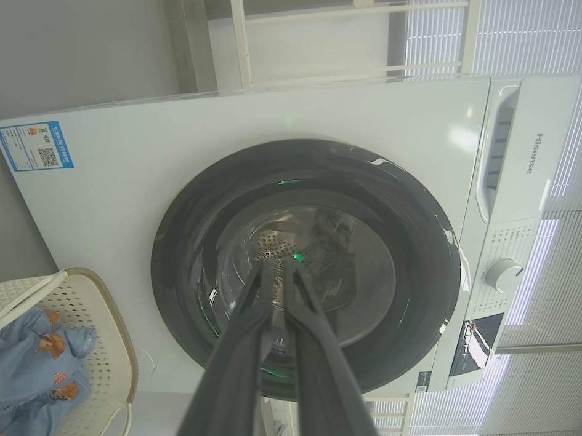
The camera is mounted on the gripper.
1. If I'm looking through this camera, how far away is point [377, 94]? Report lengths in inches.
I'd estimate 15.8 in.
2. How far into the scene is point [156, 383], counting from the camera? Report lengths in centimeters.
Depth: 59.5 cm.
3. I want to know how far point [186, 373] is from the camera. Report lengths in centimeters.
It's about 58.2 cm away.
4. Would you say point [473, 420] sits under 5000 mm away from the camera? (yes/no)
yes
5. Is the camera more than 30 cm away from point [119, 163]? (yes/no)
yes
